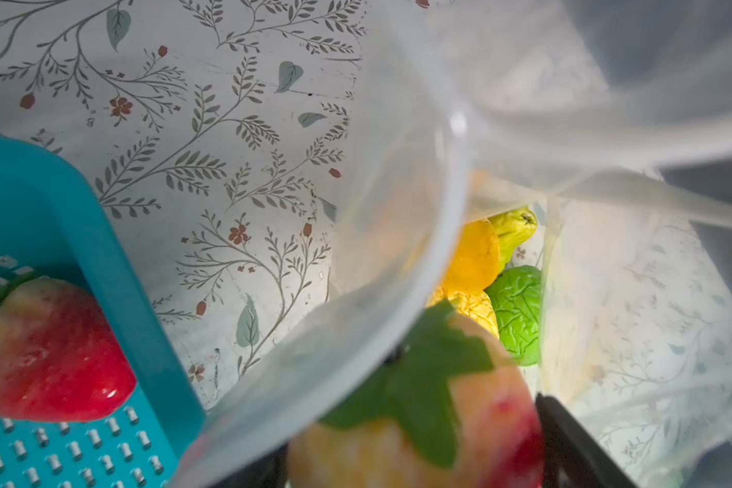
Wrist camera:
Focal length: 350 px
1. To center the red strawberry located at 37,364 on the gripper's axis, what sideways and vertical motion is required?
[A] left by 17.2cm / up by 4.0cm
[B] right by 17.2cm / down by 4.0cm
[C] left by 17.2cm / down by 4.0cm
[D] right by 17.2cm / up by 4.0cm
C
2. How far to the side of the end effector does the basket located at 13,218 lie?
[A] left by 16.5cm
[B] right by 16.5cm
A
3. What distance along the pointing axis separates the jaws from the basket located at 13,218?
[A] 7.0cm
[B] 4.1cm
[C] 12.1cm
A
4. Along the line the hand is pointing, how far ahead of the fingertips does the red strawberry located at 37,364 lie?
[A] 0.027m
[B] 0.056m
B
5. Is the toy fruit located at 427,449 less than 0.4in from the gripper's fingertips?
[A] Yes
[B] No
B
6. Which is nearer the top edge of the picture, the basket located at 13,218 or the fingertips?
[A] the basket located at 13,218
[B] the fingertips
A
